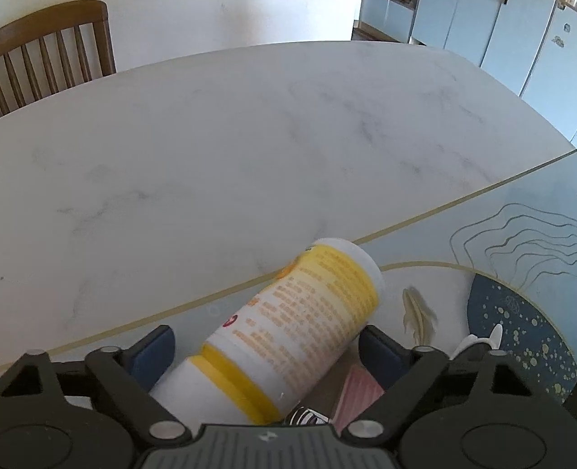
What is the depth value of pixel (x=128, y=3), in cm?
Around 69.8 centimeters.
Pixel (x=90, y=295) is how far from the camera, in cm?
The camera is 16.4 centimeters from pixel (x=90, y=295).
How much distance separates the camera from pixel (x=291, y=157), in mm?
About 244 millimeters from the camera.
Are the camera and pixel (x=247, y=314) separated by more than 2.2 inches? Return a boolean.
True
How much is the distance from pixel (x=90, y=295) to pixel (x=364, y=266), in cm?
Around 14.6 centimeters.
